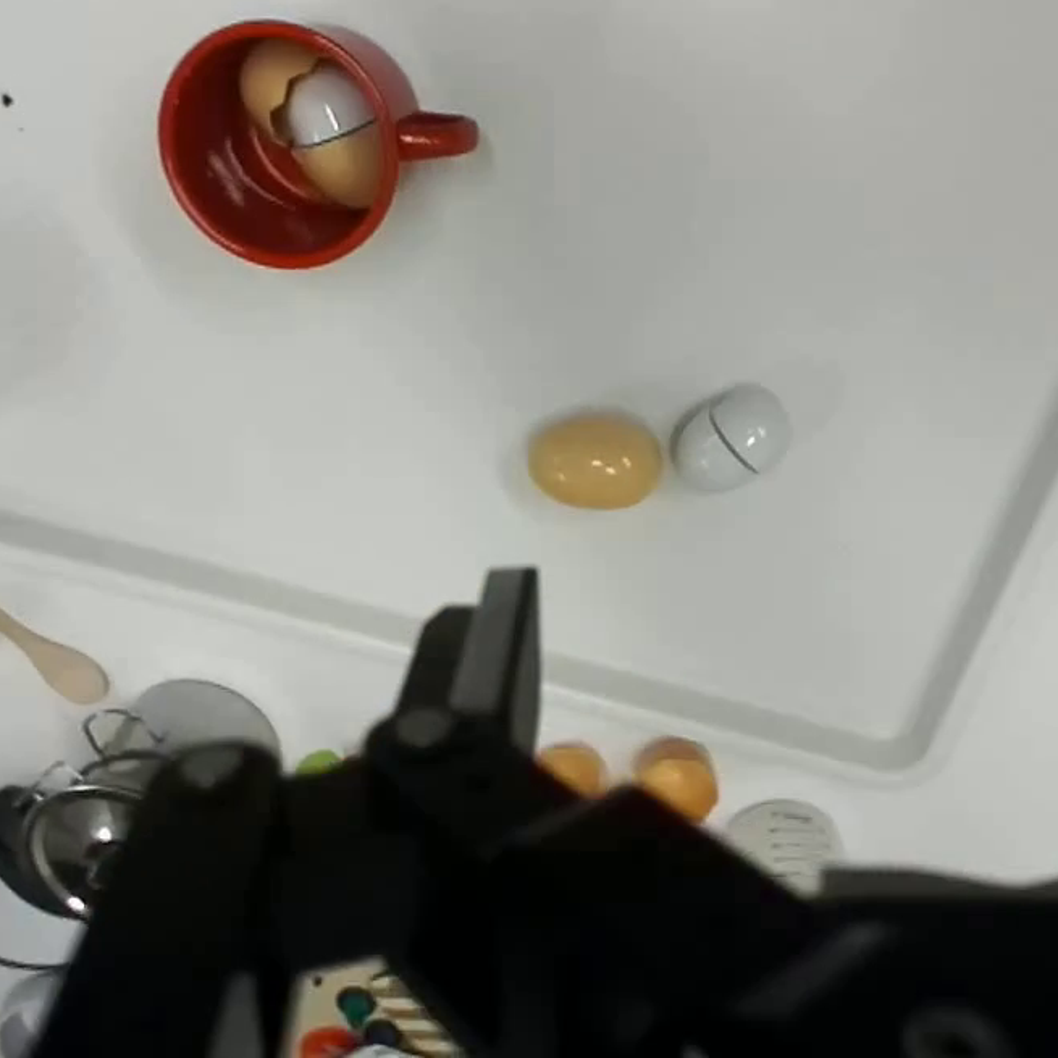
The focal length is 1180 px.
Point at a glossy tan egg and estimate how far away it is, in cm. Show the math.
Location: (277, 62)
Endpoints: (254, 124), (289, 40)
Span in the image = √((289 - 254)² + (124 - 40)²) = 91 px
True span ≈ 3.8 cm
Distance from the camera = focal length · true span / span in the image = 1180 · 3.8 / 91 = 49.3 cm
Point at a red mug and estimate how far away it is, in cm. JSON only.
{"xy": [247, 196], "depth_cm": 48.8}
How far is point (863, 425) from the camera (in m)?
0.574
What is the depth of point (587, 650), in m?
0.632
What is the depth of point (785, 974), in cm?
7.9
